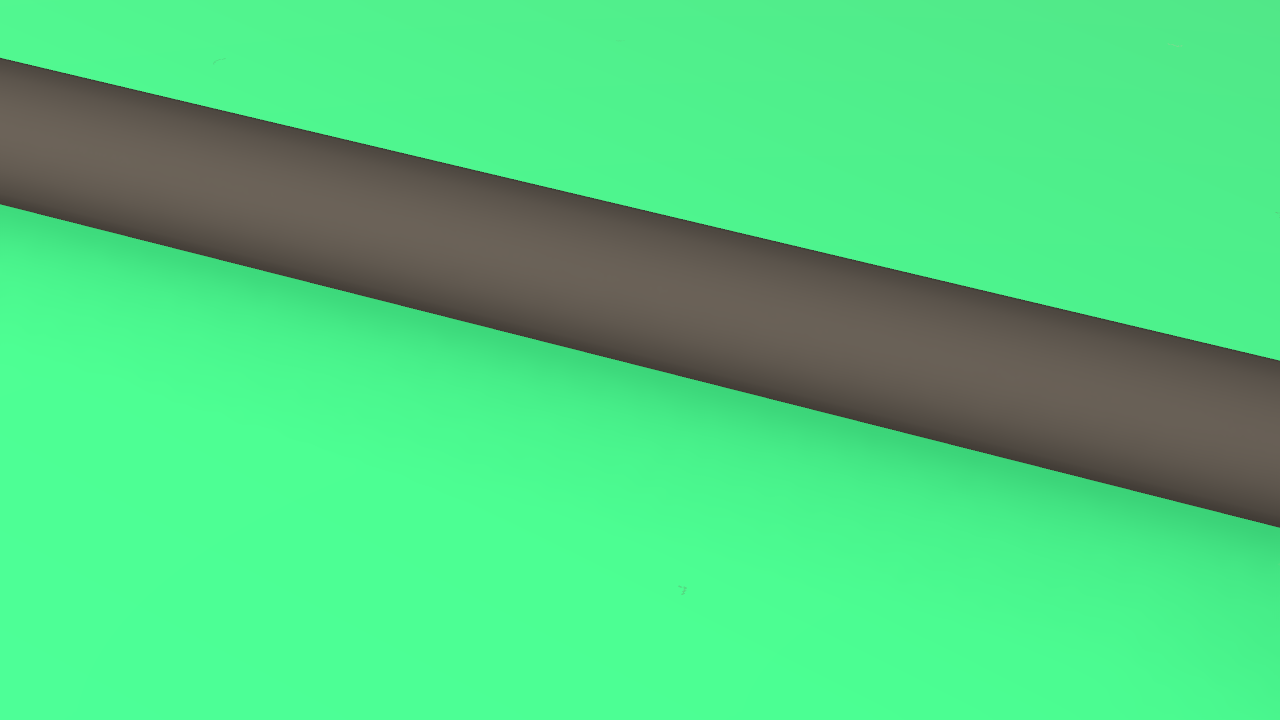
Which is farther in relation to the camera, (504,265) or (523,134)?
(523,134)

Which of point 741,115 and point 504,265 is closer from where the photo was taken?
point 504,265

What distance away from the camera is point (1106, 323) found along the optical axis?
0.510m

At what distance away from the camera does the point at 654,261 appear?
52.5 cm

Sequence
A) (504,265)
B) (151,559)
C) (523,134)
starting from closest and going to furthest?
(151,559) → (504,265) → (523,134)

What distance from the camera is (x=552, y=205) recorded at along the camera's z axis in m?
0.535

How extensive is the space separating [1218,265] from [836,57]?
103 millimetres

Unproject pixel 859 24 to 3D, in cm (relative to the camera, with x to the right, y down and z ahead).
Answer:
(4.4, -6.7, 66.6)

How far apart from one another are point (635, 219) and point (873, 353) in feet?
0.154

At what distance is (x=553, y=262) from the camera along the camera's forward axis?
0.530 m

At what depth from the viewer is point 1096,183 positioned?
609mm

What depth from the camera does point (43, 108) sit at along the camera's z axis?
1.841ft

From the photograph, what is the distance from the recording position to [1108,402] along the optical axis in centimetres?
50.1

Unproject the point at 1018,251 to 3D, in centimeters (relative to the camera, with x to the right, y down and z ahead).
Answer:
(6.7, -1.9, 58.4)

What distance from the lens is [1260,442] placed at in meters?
0.494

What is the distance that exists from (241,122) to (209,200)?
0.015m

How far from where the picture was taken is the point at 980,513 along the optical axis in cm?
50.8

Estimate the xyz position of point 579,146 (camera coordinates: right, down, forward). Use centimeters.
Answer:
(-1.1, -3.9, 61.2)

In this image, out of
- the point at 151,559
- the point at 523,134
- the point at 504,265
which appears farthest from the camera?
the point at 523,134

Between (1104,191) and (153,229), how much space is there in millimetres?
174

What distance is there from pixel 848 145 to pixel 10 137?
0.156m

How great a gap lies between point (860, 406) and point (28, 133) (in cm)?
15.1
